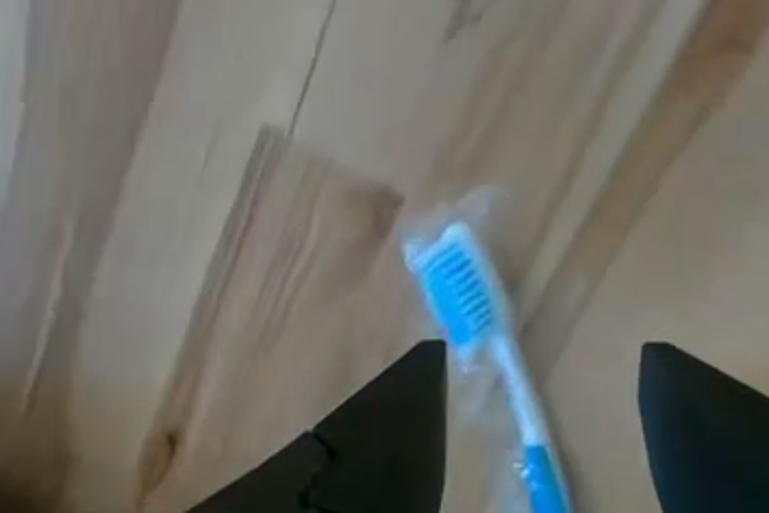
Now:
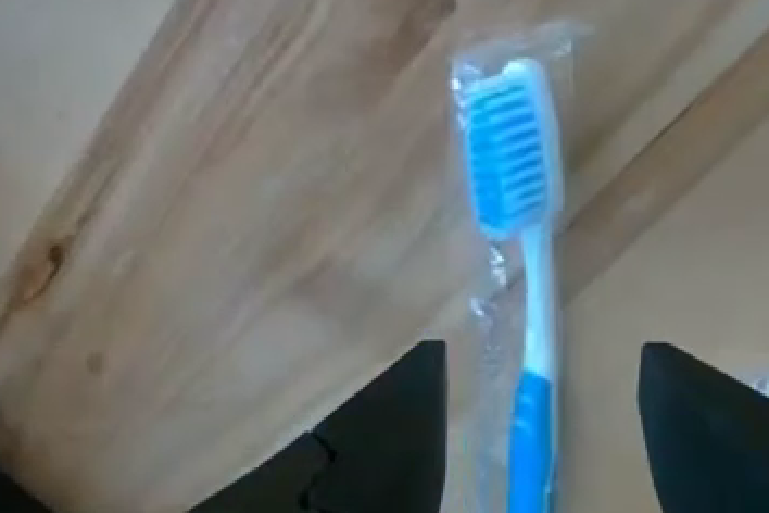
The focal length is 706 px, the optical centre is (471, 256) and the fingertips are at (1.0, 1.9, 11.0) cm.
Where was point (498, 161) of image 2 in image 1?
[455, 297]
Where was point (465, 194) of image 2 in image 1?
[440, 327]
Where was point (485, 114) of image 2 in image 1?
[438, 267]
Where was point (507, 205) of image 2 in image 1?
[469, 326]
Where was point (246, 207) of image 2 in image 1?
[294, 377]
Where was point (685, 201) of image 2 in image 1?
[600, 291]
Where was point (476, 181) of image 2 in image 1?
[444, 315]
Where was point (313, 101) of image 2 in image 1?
[323, 292]
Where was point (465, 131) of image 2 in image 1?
[427, 282]
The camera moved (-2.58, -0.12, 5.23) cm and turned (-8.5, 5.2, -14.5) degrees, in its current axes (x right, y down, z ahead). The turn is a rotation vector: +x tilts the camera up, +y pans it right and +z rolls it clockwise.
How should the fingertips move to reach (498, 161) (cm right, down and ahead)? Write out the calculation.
In image 1: (455, 297)
Lens distortion: small
With the camera's turn undone = (455, 297) rotated by (8.5, -5.2, 14.5) degrees = (394, 179)
Disparity in x = 394 − 498 = -104 px
Pixels from centre = 394 − 471 = -77 px
Depth = (focal length × move right − pixels from centre × move ahead) / disparity = (706 × (-2.58) − (-77) × 5.23) / (-104) = (-1821.48 − (-402.71)) / (-104) = -1418.77 / (-104) = 13.6 cm
Right of the camera = (x − centre x) × depth / focal length = (498 − 471) × 13.6 / 706 = 0.5 cm
Down from the camera = (y − centre y) × depth / focal length = (161 − 256) × 13.6 / 706 = -1.8 cm
From the fingertips = (right, down, depth) − fingertips = (0.5, -1.8, 13.6) − (1.0, 1.9, 11.0) = (-0.5, -3.7, 2.6) cm
If I closed now, would that point be between the fingertips? no
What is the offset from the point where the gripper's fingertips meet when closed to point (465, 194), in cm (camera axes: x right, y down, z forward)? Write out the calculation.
In image 1: (440, 327)
Lens distortion: small
With the camera's turn undone = (440, 327) rotated by (8.5, -5.2, 14.5) degrees = (372, 205)
Disparity in x = 372 − 465 = -93 px
Pixels from centre = 372 − 471 = -99 px
Depth = (focal length × move right − pixels from centre × move ahead) / disparity = (706 × (-2.58) − (-99) × 5.23) / (-93) = (-1821.48 − (-517.77)) / (-93) = -1303.71 / (-93) = 14.0 cm
Right of the camera = (x − centre x) × depth / focal length = (465 − 471) × 14.0 / 706 = -0.1 cm
Down from the camera = (y − centre y) × depth / focal length = (194 − 256) × 14.0 / 706 = -1.2 cm
From the fingertips = (right, down, depth) − fingertips = (-0.1, -1.2, 14.0) − (1.0, 1.9, 11.0) = (-1.1, -3.1, 3.0) cm
If I closed now, would that point be between the fingertips? no
